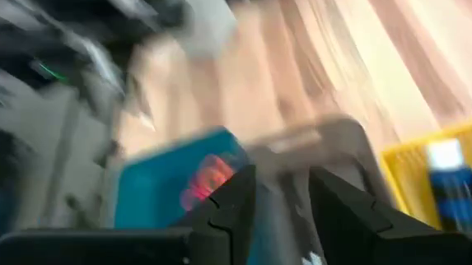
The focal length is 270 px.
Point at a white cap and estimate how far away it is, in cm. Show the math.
Pixel: (443, 150)
Opposite edges: (443, 141), (447, 170)
Size in the image = √((447 - 443)² + (170 - 141)²) = 29 px
True size ≈ 2.5 cm
Distance = focal length · true size / size in the image = 270 · 2.5 / 29 = 23.3 cm
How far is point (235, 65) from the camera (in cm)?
46.6
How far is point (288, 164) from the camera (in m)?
0.350
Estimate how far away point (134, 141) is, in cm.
48.4
